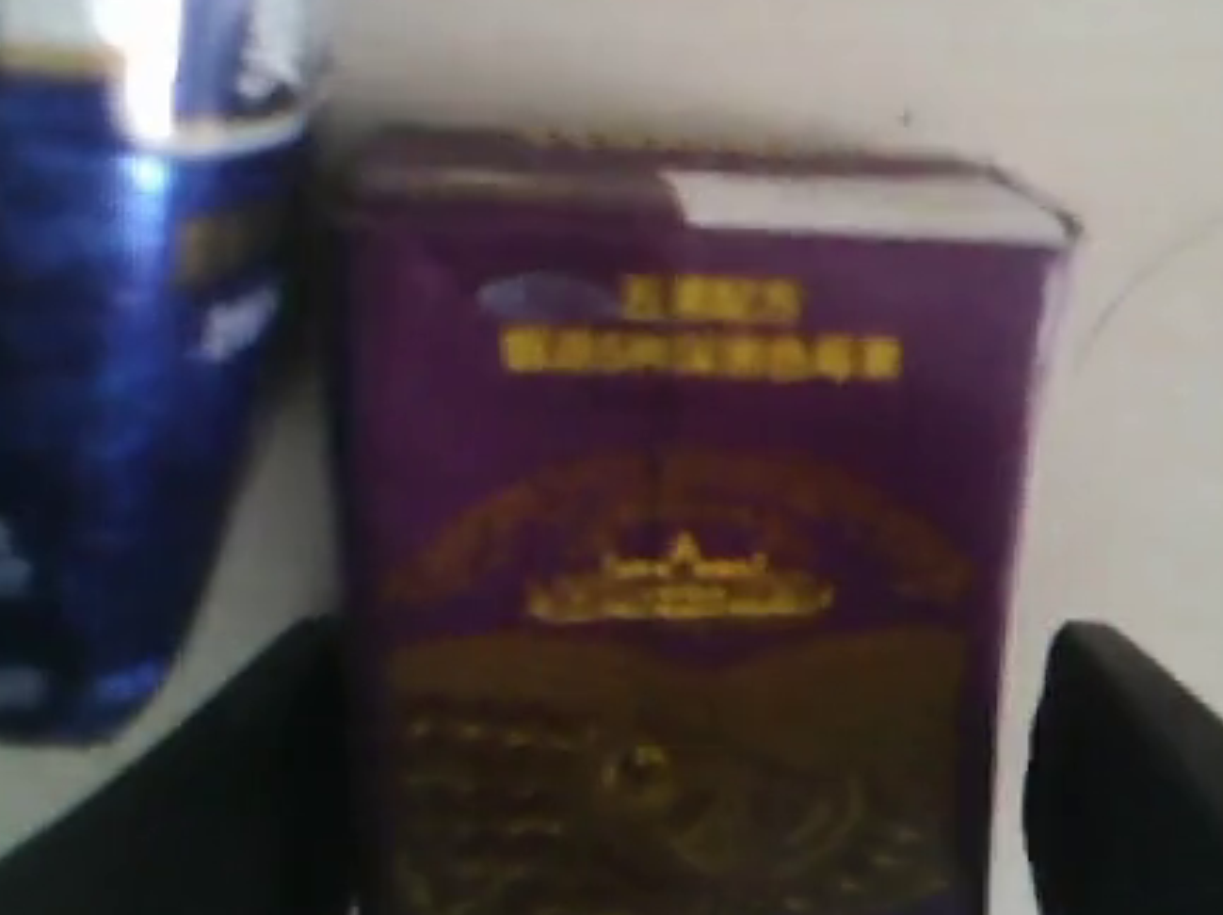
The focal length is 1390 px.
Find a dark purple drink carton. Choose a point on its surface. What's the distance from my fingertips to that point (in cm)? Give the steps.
Where the fingertips would meet: at (712, 721), depth ≈ 12.0 cm
Dark purple drink carton: at (699, 382), depth ≈ 8.5 cm
Ahead = object depth - fingertip depth = 8.5 - 12.0 = -3.5 cm
Right of the fingertips ≈ -0.1 cm
Down from the fingertips ≈ -3.0 cm
Total distance = sqrt(ahead^2 + right^2 + down^2) = sqrt((-3.5)^2 + (-0.1)^2 + (-3.0)^2) = 4.6 cm
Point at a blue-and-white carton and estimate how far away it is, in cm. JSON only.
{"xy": [49, 297], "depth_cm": 6.7}
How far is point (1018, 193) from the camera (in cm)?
12.2
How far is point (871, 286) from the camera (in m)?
0.085
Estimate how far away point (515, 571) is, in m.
0.088
